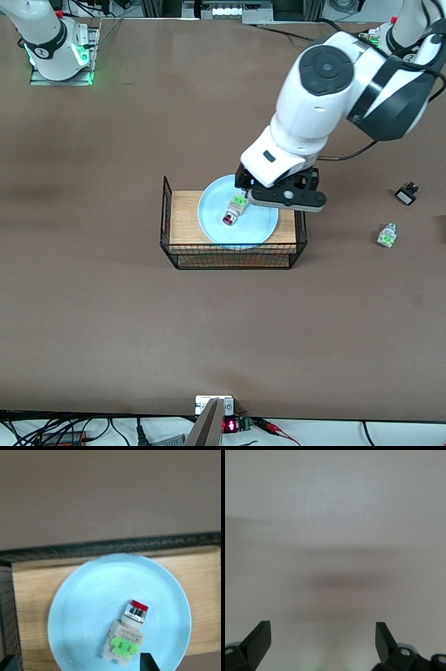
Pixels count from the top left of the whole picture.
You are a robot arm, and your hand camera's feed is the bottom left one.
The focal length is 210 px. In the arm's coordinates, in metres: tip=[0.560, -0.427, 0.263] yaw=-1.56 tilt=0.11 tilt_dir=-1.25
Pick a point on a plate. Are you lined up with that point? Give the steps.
Plate: at (81, 626)
Where the gripper would land: (77, 623)
Error right in the picture ≈ 0.005 m
Error up in the picture ≈ -0.004 m
Picture right, in the arm's axes = (cos(yaw), sin(yaw)) = (cos(-1.56), sin(-1.56)) = (0.011, -1.000)
Picture up, in the arm's axes = (-sin(yaw), cos(yaw)) = (1.000, 0.011)
Move = error right * picture right + error up * picture up = 0.005 * (0.011, -1.000) + (-0.004) * (1.000, 0.011) = (-0.004, -0.005) m
Target = tip + move = (0.560, -0.427) + (-0.004, -0.005) = (0.556, -0.432) m
Length of the move = sqrt((-0.004)^2 + (-0.005)^2) = 0.006 m
Lined up (within 0.02 m)? 0.006 < 0.02, so yes
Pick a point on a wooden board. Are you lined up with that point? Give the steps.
Wooden board: at (33, 609)
Where the gripper would land: (77, 623)
Error right in the picture ≈ -0.056 m
Error up in the picture ≈ 0.019 m
Picture right, in the arm's axes = (cos(yaw), sin(yaw)) = (cos(-1.56), sin(-1.56)) = (0.011, -1.000)
Picture up, in the arm's axes = (-sin(yaw), cos(yaw)) = (1.000, 0.011)
Move = error right * picture right + error up * picture up = -0.056 * (0.011, -1.000) + 0.019 * (1.000, 0.011) = (0.018, 0.056) m
Target = tip + move = (0.560, -0.427) + (0.018, 0.056) = (0.578, -0.371) m
Length of the move = sqrt(0.018^2 + 0.056^2) = 0.059 m
Lined up (within 0.02 m)? 0.059 >= 0.02, so no
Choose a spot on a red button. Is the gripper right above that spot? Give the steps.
Red button: at (127, 636)
Where the gripper would land: (77, 623)
Error right in the picture ≈ 0.059 m
Error up in the picture ≈ -0.012 m
Picture right, in the arm's axes = (cos(yaw), sin(yaw)) = (cos(-1.56), sin(-1.56)) = (0.011, -1.000)
Picture up, in the arm's axes = (-sin(yaw), cos(yaw)) = (1.000, 0.011)
Move = error right * picture right + error up * picture up = 0.059 * (0.011, -1.000) + (-0.012) * (1.000, 0.011) = (-0.011, -0.059) m
Target = tip + move = (0.560, -0.427) + (-0.011, -0.059) = (0.549, -0.486) m
Length of the move = sqrt((-0.011)^2 + (-0.059)^2) = 0.060 m
Lined up (within 0.02 m)? 0.060 >= 0.02, so no
